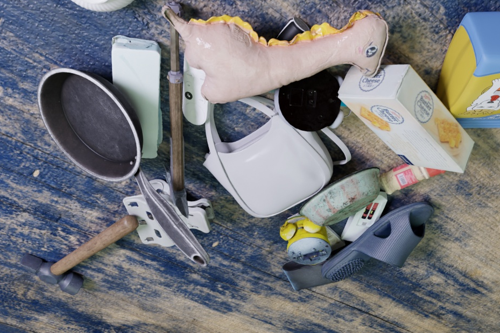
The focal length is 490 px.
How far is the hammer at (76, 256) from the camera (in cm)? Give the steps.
Opposite edges: (23, 266), (138, 222)
Real span parallel to the image plane ≈ 23.3 cm
Apparent span = sqrt((138 - 23)^2 + (266 - 222)^2) = 123 px
Distance from the camera = focal length * real span / apparent span = 490 * 23.3 / 123 = 92.8 cm
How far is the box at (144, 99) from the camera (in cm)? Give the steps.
Opposite edges: (140, 38), (142, 158)
Real span parallel to the image plane ≈ 17.8 cm
Apparent span = sqrt((142 - 140)^2 + (158 - 38)^2) = 120 px
Distance from the camera = focal length * real span / apparent span = 490 * 17.8 / 120 = 72.7 cm
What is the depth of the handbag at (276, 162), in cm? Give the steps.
Opposite edges: (210, 104), (306, 199)
Real span parallel to the image plane ≈ 21.7 cm
Apparent span = sqrt((306 - 210)^2 + (199 - 104)^2) = 135 px
Distance from the camera = focal length * real span / apparent span = 490 * 21.7 / 135 = 78.8 cm
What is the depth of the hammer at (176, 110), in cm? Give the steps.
Opposite edges: (171, 2), (179, 211)
Real span parallel to the image plane ≈ 30.4 cm
Apparent span = sqrt((179 - 171)^2 + (211 - 2)^2) = 209 px
Distance from the camera = focal length * real span / apparent span = 490 * 30.4 / 209 = 71.3 cm
